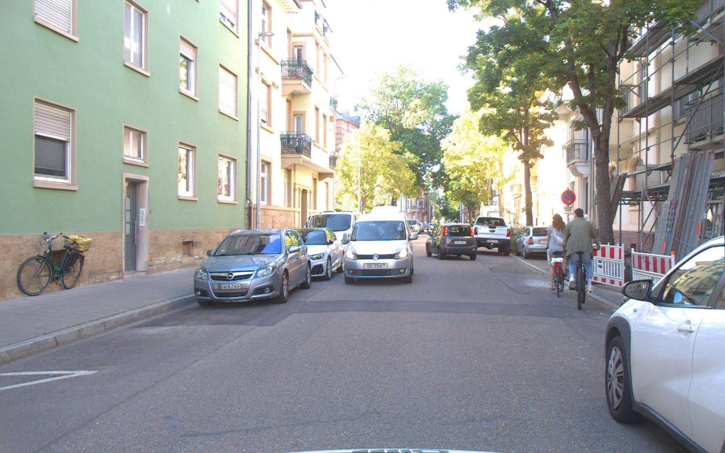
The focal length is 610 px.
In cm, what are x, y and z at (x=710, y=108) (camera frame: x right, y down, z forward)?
(851, -271, 1515)

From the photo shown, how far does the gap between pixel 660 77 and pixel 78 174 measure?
715 inches

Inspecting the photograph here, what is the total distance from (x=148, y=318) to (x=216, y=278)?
4.62 ft

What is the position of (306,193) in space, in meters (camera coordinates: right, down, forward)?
(-3.48, -1.56, 34.27)

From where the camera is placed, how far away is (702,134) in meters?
16.2

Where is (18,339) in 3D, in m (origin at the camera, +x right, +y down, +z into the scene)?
(-4.53, 1.44, 7.89)

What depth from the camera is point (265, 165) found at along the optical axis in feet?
89.6

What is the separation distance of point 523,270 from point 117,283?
13046 mm

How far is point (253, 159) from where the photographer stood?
2464 centimetres

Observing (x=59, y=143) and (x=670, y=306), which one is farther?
(x=59, y=143)

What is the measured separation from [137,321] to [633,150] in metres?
20.1

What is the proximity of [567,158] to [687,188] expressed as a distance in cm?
1991

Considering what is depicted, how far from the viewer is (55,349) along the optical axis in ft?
26.3

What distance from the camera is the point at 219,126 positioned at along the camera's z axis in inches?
826

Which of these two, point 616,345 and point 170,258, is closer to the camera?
point 616,345

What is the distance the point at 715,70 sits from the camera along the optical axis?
15.2 meters

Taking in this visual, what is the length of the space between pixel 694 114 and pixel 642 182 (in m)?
4.65

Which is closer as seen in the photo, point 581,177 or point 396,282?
point 396,282

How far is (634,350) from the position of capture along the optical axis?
461 centimetres

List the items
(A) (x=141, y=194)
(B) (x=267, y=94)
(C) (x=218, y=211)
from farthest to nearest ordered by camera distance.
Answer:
(B) (x=267, y=94) > (C) (x=218, y=211) > (A) (x=141, y=194)

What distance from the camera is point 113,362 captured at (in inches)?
277

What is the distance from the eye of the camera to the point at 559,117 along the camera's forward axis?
36.2 m

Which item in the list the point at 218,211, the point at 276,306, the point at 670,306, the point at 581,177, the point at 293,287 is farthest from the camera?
the point at 581,177
